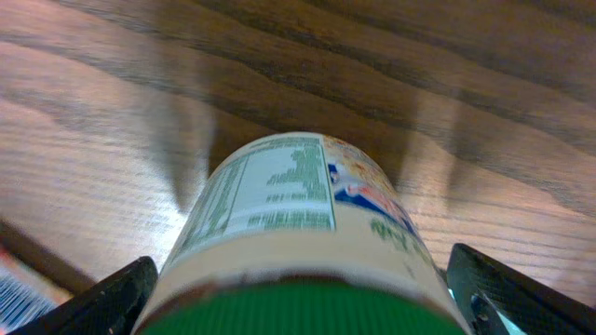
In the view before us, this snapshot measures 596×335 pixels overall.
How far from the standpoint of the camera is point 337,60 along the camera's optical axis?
8.8cm

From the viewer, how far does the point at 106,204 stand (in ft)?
0.363

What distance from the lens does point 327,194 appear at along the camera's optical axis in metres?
0.064

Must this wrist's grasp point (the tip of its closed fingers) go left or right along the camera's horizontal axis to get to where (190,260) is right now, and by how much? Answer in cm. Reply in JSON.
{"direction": "left", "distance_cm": 2.0}

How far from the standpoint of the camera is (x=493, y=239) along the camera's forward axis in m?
0.119

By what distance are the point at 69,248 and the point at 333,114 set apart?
0.385 feet

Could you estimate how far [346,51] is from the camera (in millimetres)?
87

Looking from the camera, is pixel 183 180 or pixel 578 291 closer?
pixel 183 180

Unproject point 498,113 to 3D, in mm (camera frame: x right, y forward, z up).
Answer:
(65, 95, 17)

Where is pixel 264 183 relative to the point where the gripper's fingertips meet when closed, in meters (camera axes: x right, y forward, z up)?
(-0.007, -0.026, 0.031)

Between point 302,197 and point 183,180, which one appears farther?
point 183,180

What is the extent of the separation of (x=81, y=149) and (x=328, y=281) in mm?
97

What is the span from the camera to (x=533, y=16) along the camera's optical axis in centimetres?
8.3

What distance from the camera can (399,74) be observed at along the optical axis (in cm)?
9.0

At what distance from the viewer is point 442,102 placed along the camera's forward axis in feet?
0.308

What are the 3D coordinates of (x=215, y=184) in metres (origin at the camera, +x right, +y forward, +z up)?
(-0.022, 0.082, -0.005)

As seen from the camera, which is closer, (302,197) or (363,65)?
(302,197)

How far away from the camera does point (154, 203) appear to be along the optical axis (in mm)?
111

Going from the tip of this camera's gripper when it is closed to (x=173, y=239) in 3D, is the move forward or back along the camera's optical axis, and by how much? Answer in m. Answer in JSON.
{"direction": "forward", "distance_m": 0.024}

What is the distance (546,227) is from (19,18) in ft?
0.617

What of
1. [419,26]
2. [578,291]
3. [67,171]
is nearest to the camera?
[419,26]

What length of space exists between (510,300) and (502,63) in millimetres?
65

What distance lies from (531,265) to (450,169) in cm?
6.4

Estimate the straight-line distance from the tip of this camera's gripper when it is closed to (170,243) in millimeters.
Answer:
55

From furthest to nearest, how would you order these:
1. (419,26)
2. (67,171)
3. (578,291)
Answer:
(578,291)
(67,171)
(419,26)

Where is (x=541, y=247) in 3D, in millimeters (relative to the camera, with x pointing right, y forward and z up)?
(100, 121, -33)
